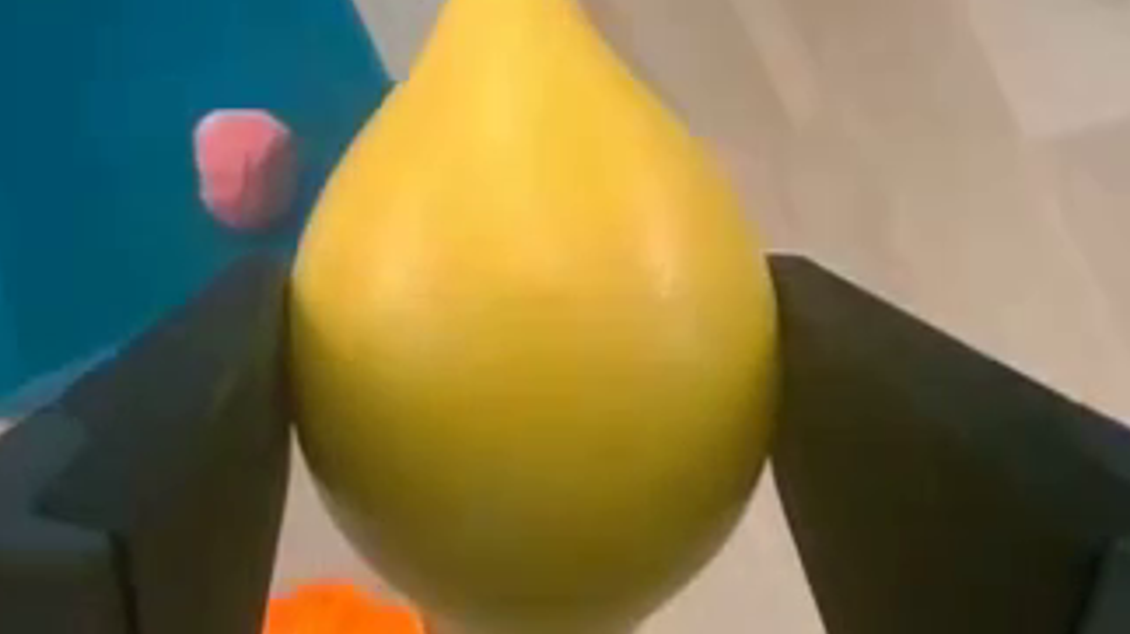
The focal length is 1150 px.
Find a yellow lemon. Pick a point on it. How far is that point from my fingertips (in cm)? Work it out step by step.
Where the fingertips would meet: at (513, 344), depth ≈ 10.9 cm
Yellow lemon: at (533, 324), depth ≈ 8.8 cm
Ahead = object depth − fingertip depth = 8.8 − 10.9 = -2.1 cm
Right of the fingertips ≈ 0.0 cm
Down from the fingertips ≈ -0.5 cm
Total distance = √(ahead² + right² + down²) = √((-2.1)² + 0.0² + (-0.5)²) = 2.2 cm
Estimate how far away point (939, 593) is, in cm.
7.3
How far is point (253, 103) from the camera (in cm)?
33.3
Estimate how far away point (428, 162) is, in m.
0.096
